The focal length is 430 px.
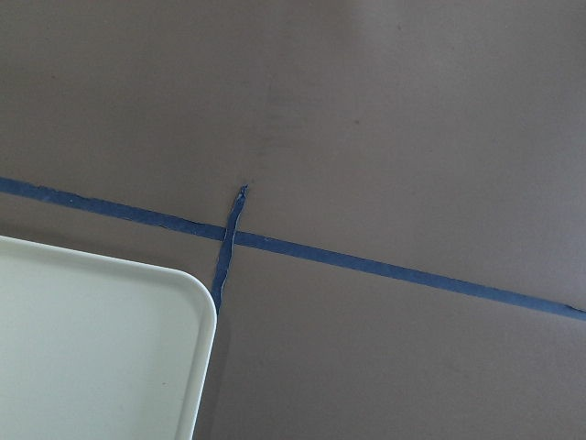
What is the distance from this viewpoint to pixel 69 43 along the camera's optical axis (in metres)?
0.302

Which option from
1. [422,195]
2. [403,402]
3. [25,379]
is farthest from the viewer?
[422,195]

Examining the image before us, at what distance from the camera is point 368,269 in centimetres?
32.7

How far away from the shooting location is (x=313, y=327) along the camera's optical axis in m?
0.314

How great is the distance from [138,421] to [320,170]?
215mm

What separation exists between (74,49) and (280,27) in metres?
0.153

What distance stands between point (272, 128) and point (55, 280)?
18.4cm

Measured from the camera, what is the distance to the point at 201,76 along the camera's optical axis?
0.318 metres

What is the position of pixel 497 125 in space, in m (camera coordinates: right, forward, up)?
(0.175, 0.365, 0.083)

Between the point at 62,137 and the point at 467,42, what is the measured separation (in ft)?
1.094

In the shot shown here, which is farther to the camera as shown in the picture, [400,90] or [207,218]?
[400,90]

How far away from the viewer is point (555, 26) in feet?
1.279

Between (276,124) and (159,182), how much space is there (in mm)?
97

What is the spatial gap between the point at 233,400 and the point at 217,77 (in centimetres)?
23.4

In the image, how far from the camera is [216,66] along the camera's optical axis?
321 mm

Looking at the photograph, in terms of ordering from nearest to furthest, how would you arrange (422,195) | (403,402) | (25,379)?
1. (25,379)
2. (403,402)
3. (422,195)

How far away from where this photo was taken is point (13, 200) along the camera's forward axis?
283mm

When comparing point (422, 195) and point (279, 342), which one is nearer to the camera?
point (279, 342)

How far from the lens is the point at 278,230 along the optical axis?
0.317 m

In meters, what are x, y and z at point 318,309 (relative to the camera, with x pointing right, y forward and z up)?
(0.018, 0.316, -0.064)

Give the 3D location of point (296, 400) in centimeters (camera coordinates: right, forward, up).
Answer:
(0.2, 30.5, -12.7)

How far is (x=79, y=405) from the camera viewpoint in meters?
0.274

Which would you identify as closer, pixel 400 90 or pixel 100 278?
pixel 100 278
